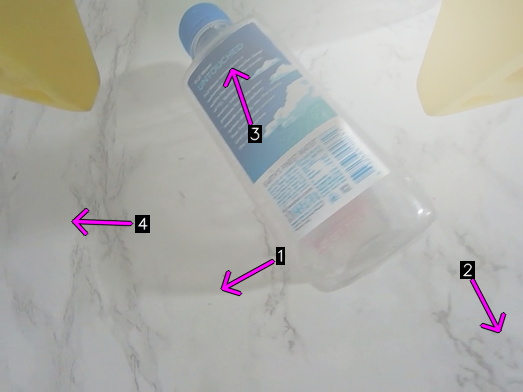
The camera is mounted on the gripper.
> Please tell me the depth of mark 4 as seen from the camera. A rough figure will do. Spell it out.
two hundred forty-seven millimetres
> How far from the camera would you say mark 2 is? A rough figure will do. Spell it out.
one hundred twenty-two millimetres
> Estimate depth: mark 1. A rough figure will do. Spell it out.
one hundred seventy-eight millimetres
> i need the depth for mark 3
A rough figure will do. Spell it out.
one hundred thirty-three millimetres
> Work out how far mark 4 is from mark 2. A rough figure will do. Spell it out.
two hundred seventy millimetres
